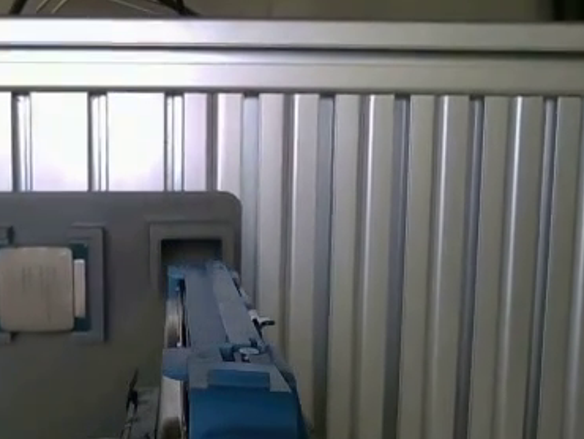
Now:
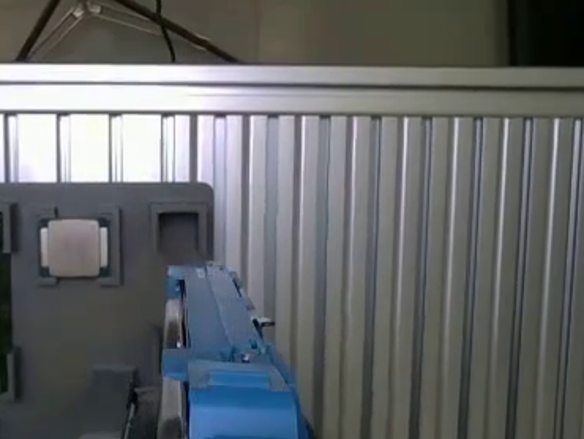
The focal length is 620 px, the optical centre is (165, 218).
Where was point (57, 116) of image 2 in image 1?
[13, 94]
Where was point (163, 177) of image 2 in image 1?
[167, 184]
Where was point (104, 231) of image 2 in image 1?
[81, 264]
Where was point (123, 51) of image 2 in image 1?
hidden
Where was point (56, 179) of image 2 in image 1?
[11, 187]
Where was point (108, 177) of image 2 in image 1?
[87, 184]
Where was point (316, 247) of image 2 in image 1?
[387, 284]
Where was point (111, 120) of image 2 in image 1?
[91, 102]
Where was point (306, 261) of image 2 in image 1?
[374, 305]
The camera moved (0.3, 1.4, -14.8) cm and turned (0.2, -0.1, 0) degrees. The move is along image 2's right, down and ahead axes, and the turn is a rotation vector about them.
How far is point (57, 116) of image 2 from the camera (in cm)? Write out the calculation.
Match in image 1: (13, 94)
Lens distortion: small
Corrected for the turn = (13, 94) rotated by (-0.2, 0.1, 0) degrees = (14, 96)
Disparity in x = 14 − 57 = -43 px
Pixels from centre = 14 − 165 = -151 px
Depth = (focal length × move right − pixels from centre × move ahead) / disparity = (620 × 0.3 − (-151) × (-14.8)) / (-43) = (186 − 2234.8) / (-43) = -2048.8 / (-43) = 47.6 cm
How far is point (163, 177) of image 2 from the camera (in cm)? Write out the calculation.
Match in image 1: (167, 184)
Lens distortion: small
Corrected for the turn = (167, 184) rotated by (-0.2, 0.1, 0) degrees = (168, 186)
Disparity in y = 186 − 177 = 9 px, too small to triangulate
Depth ≈ 47.0 cm
